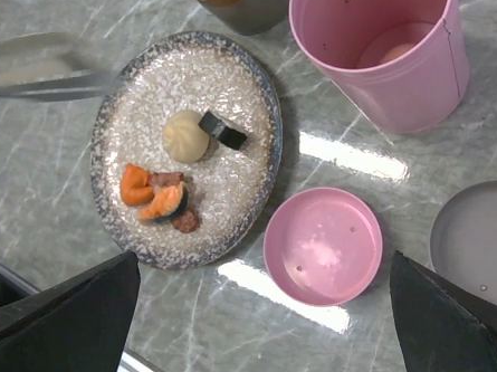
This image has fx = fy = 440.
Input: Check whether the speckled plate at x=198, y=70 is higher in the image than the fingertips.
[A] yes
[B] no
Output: A
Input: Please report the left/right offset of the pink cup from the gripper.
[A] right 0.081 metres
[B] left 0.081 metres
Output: A
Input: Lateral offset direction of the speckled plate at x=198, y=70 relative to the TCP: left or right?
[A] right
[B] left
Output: B
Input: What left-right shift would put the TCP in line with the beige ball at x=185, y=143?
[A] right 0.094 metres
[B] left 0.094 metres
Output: B
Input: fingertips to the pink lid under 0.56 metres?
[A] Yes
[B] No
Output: A
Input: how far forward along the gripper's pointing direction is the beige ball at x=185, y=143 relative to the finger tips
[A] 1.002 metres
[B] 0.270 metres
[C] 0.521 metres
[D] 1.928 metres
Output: B
